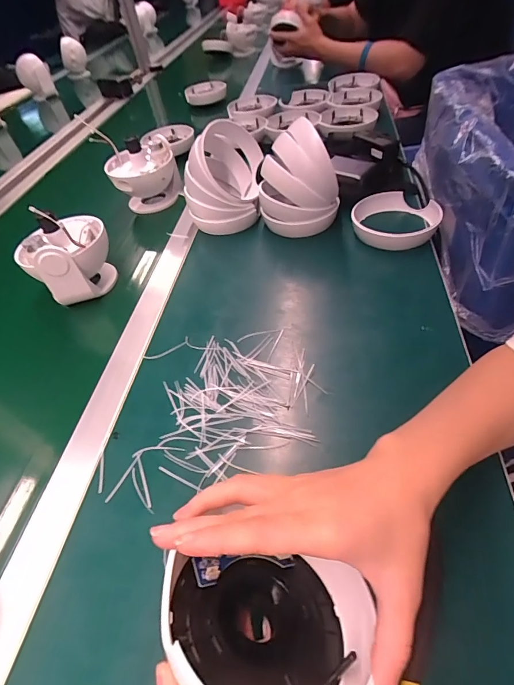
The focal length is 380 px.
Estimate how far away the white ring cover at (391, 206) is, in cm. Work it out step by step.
Edge pixels: (351, 218), (442, 218)
Physical span ≈ 13.0 cm
Apparent span = 442 − 351 = 91 px
Depth = focal length × physical span ÷ apparent span = 380 × 13.0 ÷ 91 = 54.3 cm
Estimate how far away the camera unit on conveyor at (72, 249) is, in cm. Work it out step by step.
Edge pixels: (14, 254), (108, 254)
Physical span ≈ 12.8 cm
Apparent span = 108 − 14 = 94 px
Depth = focal length × physical span ÷ apparent span = 380 × 12.8 ÷ 94 = 51.7 cm
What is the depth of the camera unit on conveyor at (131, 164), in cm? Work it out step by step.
Edge pixels: (74, 116), (175, 201)
Physical span ≈ 23.4 cm
Apparent span = √((175 − 74)² + (201 − 116)²) = 132 px
Depth = focal length × physical span ÷ apparent span = 380 × 23.4 ÷ 132 = 67.4 cm
